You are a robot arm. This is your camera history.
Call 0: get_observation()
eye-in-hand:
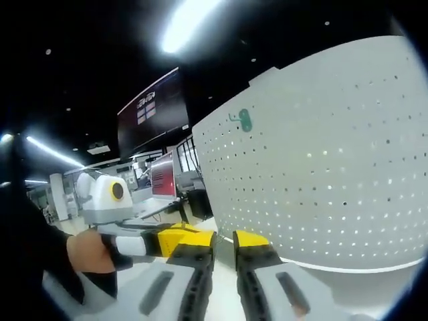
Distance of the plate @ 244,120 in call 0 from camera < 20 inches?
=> yep
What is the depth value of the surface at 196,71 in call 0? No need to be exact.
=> roughly 92 inches
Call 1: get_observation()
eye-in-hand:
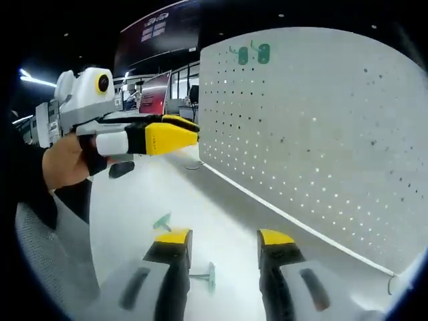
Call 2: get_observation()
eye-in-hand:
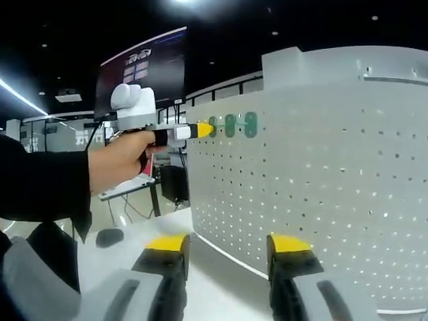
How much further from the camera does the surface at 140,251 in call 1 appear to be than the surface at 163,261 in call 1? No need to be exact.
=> roughly 5 inches
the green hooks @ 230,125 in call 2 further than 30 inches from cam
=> nope
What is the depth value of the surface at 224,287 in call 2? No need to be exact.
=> roughly 11 inches
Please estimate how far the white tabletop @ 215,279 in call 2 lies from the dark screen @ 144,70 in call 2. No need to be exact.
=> roughly 31 inches
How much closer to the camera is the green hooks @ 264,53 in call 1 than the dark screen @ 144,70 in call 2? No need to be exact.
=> 16 inches
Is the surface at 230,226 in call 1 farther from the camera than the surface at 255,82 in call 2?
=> nope
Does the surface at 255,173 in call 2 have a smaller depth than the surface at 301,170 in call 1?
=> nope
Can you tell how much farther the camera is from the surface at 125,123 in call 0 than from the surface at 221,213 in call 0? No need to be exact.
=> roughly 13 inches
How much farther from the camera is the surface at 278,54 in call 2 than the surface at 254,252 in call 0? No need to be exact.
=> 90 inches
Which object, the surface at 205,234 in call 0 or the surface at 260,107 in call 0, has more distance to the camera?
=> the surface at 260,107 in call 0
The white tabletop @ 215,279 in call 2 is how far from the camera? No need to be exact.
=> roughly 12 inches
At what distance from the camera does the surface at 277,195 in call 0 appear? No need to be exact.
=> roughly 9 inches
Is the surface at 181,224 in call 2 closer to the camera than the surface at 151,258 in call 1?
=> nope
